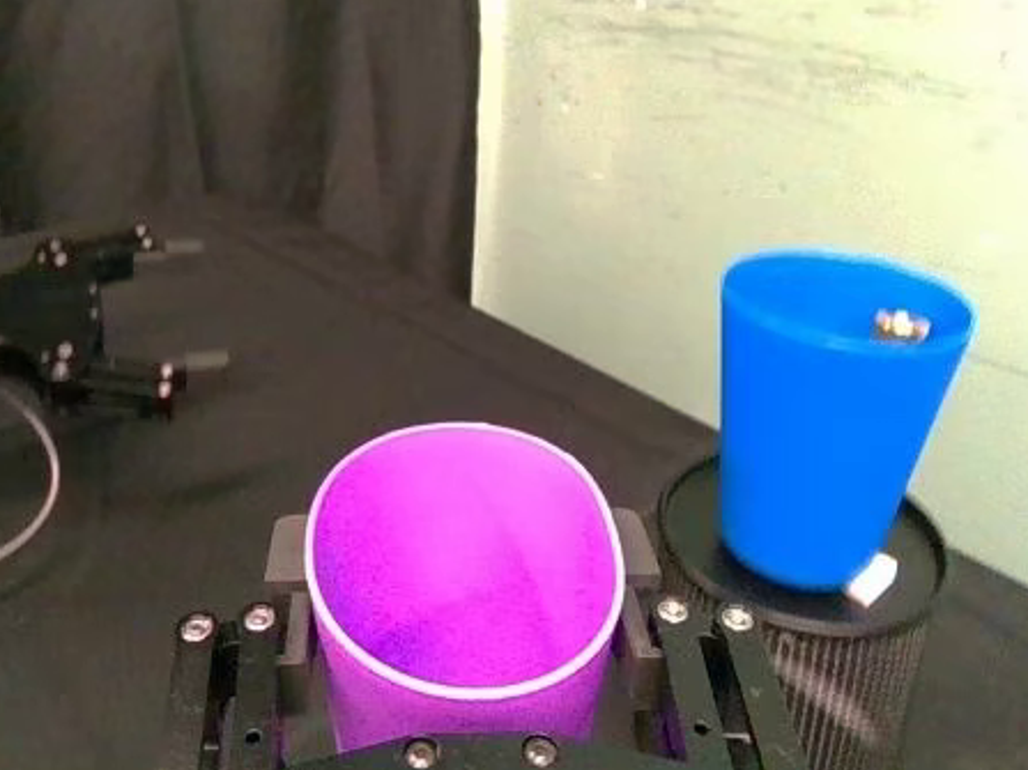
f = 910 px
> What would a ruler say the blue cup at (x=833, y=403) is, lengthwise?
Judging from the image, the blue cup at (x=833, y=403) is about 3.7 inches long.
> Out of the blue cup at (x=833, y=403) and the purple cup at (x=465, y=568), which is closer in?
Between the purple cup at (x=465, y=568) and the blue cup at (x=833, y=403), the nearer to the camera turns out to be the purple cup.
